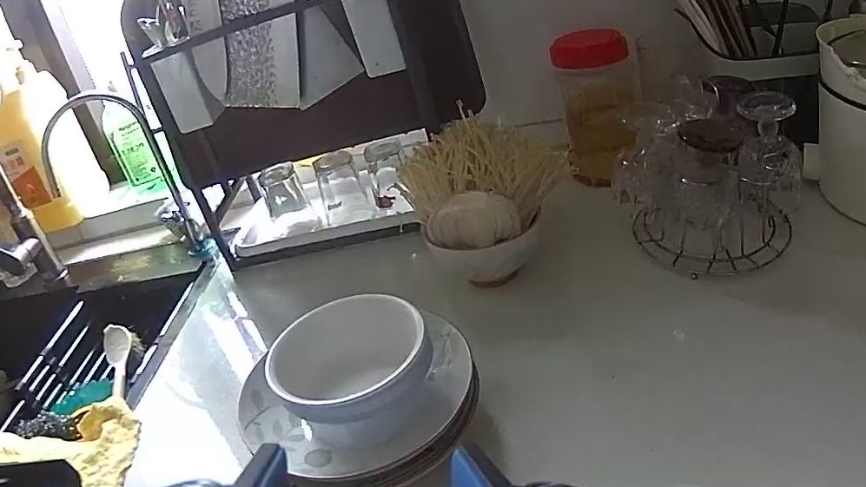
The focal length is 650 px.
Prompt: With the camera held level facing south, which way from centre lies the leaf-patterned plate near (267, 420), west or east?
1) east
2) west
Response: 1

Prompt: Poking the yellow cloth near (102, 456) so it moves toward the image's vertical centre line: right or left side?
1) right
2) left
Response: 2

